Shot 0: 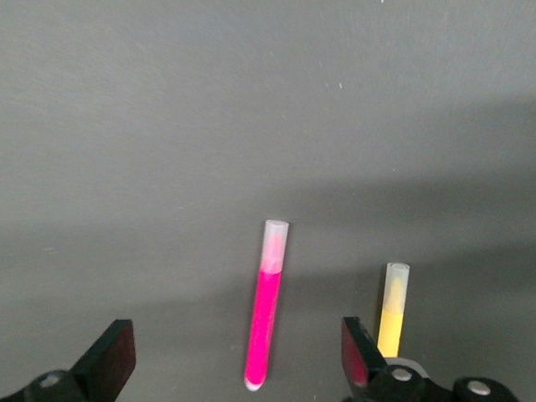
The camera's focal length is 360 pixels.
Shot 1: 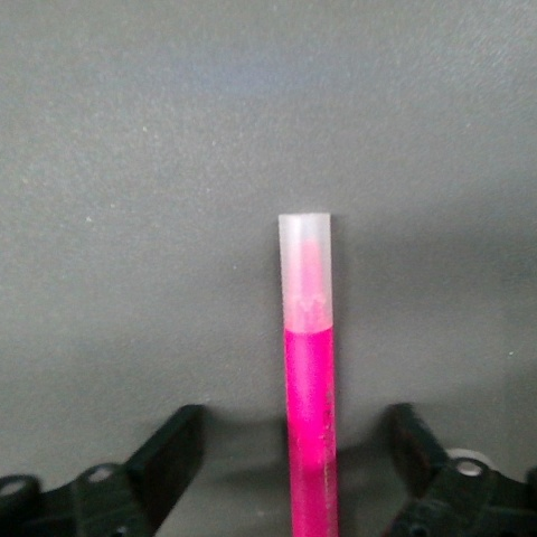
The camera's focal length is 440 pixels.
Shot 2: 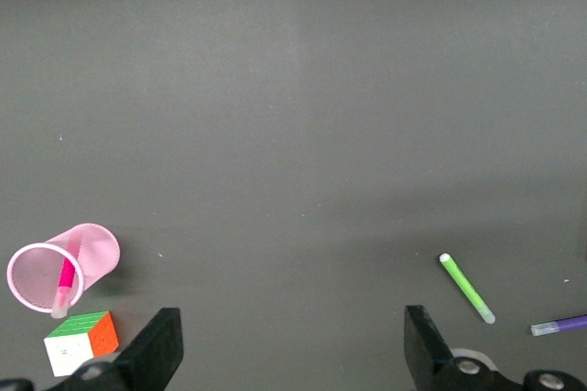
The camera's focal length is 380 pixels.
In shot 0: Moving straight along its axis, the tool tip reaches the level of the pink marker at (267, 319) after 3.9 inches.
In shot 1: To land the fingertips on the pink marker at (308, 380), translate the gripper 0.2 inches to the right, 1.2 inches up and 1.1 inches back.
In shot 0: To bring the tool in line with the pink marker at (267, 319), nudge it right.
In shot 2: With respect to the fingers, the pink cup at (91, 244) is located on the left.
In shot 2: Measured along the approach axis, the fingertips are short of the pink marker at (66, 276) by 11.5 inches.
